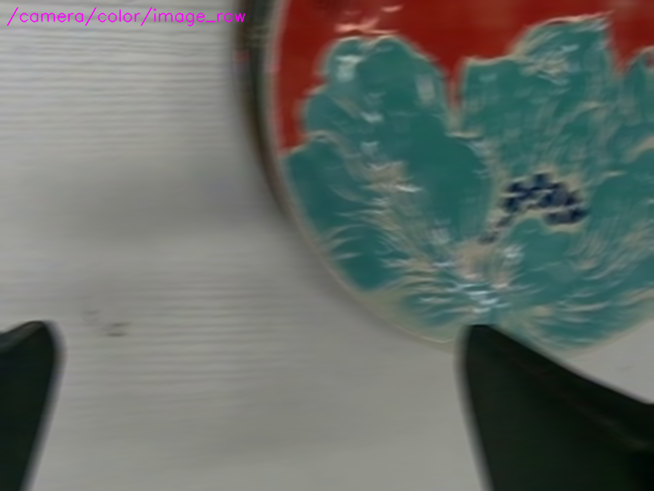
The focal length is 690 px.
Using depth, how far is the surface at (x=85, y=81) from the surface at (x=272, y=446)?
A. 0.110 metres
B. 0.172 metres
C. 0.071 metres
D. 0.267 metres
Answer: B
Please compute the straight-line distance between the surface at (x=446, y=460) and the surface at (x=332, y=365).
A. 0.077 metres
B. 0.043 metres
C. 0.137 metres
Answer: A
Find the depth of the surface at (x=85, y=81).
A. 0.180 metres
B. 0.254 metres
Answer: B
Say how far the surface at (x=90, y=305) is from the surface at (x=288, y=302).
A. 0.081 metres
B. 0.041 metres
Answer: A
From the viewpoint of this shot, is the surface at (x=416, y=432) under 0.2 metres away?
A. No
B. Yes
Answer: A
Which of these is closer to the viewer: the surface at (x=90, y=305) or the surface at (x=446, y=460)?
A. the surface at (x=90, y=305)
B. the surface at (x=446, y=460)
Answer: A
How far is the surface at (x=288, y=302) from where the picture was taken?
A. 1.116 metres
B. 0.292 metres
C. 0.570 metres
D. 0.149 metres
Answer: B
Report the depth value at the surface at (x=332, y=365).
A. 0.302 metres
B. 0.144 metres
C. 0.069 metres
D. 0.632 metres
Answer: A
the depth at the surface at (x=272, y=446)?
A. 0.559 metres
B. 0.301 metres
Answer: B
